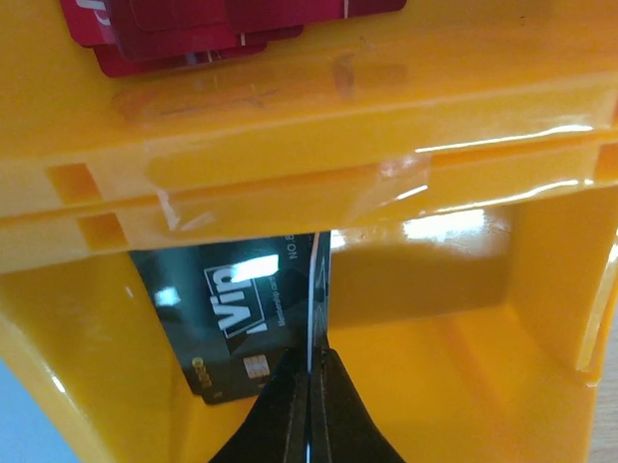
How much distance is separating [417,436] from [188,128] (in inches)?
5.27

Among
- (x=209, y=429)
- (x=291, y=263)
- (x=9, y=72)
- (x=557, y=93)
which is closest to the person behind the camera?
(x=557, y=93)

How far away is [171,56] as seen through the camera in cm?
11.9

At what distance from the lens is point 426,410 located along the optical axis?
0.148m

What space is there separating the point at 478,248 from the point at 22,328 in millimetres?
158

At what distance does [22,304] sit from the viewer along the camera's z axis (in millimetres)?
80

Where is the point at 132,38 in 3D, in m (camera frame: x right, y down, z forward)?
(-0.050, -0.055, 0.110)

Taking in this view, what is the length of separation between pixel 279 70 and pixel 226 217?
59mm

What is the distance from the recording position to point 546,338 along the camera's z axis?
15.7 centimetres

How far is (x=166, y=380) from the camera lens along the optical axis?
135 millimetres

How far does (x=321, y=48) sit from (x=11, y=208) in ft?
0.313

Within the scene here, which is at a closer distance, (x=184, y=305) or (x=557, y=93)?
(x=557, y=93)

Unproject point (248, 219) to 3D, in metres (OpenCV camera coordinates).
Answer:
(-0.011, -0.002, 0.069)

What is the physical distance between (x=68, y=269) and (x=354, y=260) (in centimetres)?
10.7

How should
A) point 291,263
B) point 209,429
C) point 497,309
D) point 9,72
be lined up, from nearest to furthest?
point 9,72
point 291,263
point 209,429
point 497,309

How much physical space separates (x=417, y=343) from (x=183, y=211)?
0.452ft

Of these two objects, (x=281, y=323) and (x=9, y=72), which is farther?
(x=281, y=323)

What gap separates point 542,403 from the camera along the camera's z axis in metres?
0.143

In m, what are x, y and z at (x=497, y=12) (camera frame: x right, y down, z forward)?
(0.059, -0.069, 0.122)

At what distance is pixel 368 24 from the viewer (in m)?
0.121

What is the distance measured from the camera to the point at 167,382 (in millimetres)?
135

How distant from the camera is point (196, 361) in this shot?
0.139 meters

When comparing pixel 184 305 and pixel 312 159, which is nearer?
pixel 312 159
